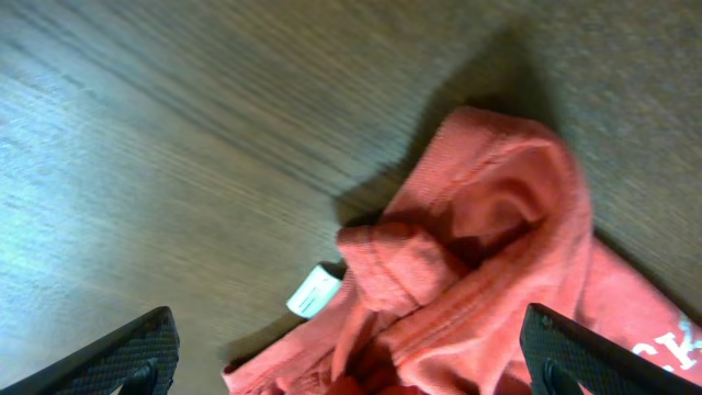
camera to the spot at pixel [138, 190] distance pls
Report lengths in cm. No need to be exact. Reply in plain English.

About 14 cm.

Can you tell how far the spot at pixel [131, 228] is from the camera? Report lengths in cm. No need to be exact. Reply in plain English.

The spot at pixel [131, 228] sits about 15 cm away.

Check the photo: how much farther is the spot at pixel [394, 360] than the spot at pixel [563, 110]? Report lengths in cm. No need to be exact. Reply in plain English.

Looks like 5 cm.

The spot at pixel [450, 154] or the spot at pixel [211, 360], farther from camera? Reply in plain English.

the spot at pixel [211, 360]

